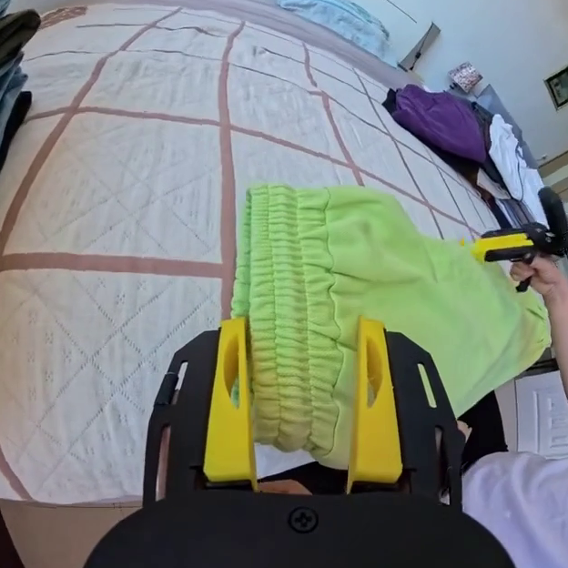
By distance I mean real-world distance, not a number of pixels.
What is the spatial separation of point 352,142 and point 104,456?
0.520m

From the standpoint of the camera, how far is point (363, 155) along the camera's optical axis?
0.404m

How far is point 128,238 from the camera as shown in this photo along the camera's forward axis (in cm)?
17.4

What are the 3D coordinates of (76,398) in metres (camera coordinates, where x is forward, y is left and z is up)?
(0.122, 0.136, -0.067)

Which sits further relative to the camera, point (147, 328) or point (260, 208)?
point (260, 208)

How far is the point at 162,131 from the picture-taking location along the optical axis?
0.776ft

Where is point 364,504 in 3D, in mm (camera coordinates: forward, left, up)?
(41, -18, -48)

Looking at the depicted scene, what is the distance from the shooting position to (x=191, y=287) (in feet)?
0.595

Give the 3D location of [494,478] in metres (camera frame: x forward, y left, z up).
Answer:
(0.310, -0.443, -0.381)

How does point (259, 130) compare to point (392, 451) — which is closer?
point (392, 451)

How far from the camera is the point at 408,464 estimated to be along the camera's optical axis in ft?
0.176

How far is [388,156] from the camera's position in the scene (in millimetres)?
457

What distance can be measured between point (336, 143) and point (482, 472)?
2.319 feet

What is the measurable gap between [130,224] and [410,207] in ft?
1.353

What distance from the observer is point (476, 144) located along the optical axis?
0.619 meters

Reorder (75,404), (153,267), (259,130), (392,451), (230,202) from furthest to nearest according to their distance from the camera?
(259,130) > (230,202) > (153,267) > (75,404) > (392,451)

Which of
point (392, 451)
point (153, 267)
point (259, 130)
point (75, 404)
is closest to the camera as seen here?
point (392, 451)

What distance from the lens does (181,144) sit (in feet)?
0.785

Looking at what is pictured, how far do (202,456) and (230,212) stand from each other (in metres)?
0.201

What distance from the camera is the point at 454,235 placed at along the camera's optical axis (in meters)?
0.464

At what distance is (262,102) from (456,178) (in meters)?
0.680

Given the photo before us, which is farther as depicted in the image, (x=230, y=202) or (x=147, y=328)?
(x=230, y=202)

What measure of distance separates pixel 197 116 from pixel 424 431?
0.358m
